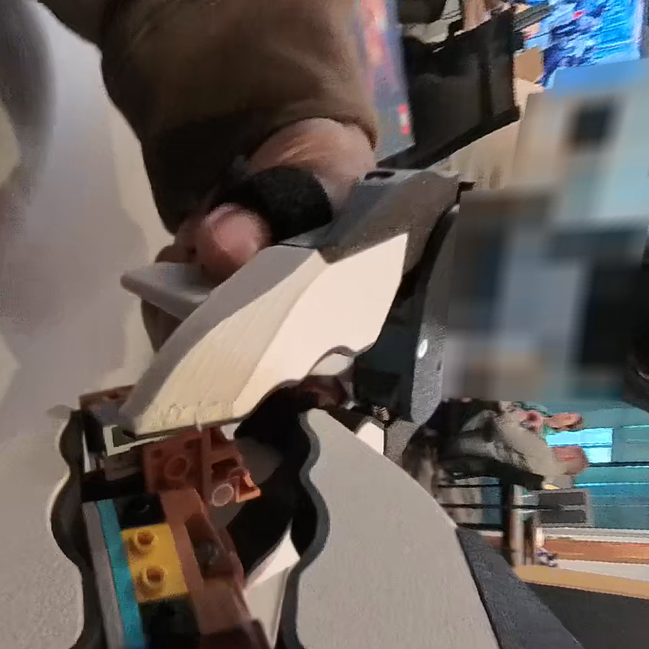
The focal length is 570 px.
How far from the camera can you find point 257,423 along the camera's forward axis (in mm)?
188

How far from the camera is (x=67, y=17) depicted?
249 millimetres

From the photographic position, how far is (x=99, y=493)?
0.106 m

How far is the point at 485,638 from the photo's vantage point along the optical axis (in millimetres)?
74

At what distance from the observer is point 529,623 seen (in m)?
0.078

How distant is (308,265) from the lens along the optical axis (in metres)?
0.128

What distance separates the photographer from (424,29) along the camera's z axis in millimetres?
4537
